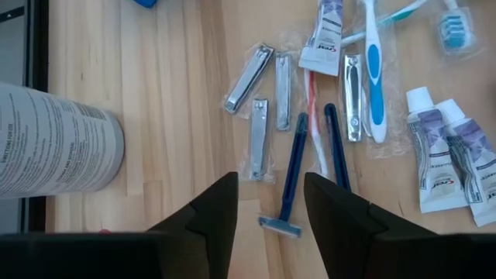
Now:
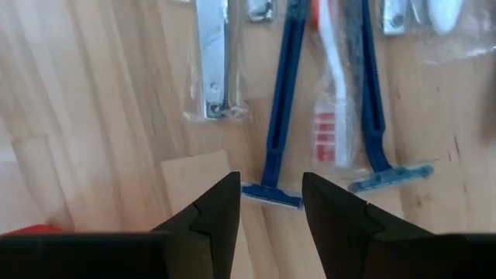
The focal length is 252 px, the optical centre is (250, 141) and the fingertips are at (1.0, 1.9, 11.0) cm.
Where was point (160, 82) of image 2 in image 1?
[228, 157]
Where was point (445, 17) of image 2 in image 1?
[378, 134]
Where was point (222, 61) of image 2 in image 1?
[262, 148]
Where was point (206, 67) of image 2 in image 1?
[253, 150]
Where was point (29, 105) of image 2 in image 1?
[157, 164]
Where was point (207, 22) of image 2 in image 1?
[256, 128]
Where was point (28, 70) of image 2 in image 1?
[161, 144]
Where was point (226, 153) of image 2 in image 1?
[259, 201]
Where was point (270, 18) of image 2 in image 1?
[288, 129]
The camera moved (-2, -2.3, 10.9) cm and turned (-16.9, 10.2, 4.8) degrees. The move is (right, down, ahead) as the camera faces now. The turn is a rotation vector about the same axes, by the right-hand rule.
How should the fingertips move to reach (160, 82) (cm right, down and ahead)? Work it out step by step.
Same point in image 1: (228, 157)
Lens distortion: small, but there's too little parallax to triangulate reliably
Estimated depth ≈ 14.3 cm
Right of the camera = (x - centre x) × depth / focal length = (160 - 250) × 14.3 / 252 = -5.1 cm
Down from the camera = (y - centre y) × depth / focal length = (82 - 141) × 14.3 / 252 = -3.3 cm
From the fingertips = (right, down, depth) - fingertips = (-5.1, -3.3, 14.3) - (1.0, 1.9, 11.0) = (-6.1, -5.2, 3.3) cm
Would closing now pinch that exact spot? no
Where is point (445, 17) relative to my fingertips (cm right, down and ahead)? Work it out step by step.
Same point in image 1: (378, 134)
Lens distortion: small
With the camera's turn undone = (378, 134) rotated by (16.9, -10.2, -4.8) degrees = (327, 51)
Parallax in x = 327 - 445 = -118 px
Pixels from centre = 327 - 250 = 77 px
Depth = (focal length × move right - pixels from centre × move ahead) / parallax = (252 × (-2) - 77 × 10.9) / (-118) = (-504 - 839.3) / (-118) = -1343.3 / (-118) = 11.4 cm
Right of the camera ≈ 9.0 cm
Down from the camera ≈ -5.7 cm
From the fingertips = (right, down, depth) - fingertips = (9.0, -5.7, 11.4) - (1.0, 1.9, 11.0) = (8.0, -7.6, 0.4) cm
Would closing now pinch that exact spot? no
